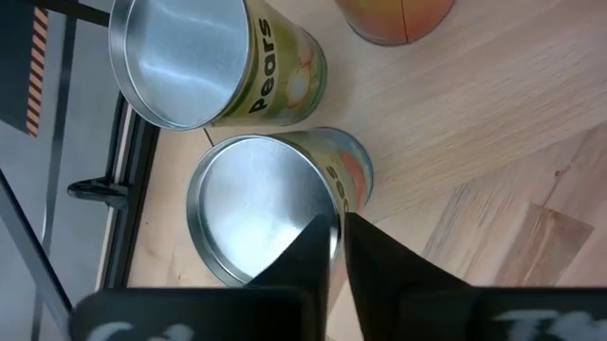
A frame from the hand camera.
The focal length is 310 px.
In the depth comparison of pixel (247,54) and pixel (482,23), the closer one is pixel (247,54).
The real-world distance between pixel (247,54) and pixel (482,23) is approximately 13 cm.
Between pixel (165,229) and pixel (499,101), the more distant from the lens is pixel (165,229).
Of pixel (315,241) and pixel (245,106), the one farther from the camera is pixel (245,106).
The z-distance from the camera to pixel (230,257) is 13 cm.
